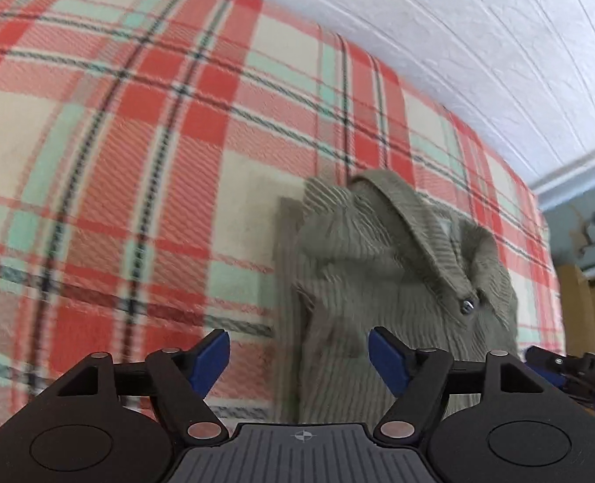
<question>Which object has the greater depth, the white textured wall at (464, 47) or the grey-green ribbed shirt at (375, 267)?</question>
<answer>The white textured wall.</answer>
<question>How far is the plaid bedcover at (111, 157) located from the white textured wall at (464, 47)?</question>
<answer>Approximately 50.2 centimetres.</answer>
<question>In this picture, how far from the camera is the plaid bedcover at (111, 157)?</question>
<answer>Approximately 17.7 centimetres.</answer>
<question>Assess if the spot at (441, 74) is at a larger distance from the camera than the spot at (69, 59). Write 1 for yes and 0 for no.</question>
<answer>1</answer>
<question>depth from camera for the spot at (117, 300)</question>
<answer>Approximately 15.3 centimetres.</answer>
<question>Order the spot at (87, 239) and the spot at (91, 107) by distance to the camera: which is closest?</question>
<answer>The spot at (87, 239).</answer>
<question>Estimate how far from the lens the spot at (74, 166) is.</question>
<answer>Approximately 16.2 centimetres.</answer>
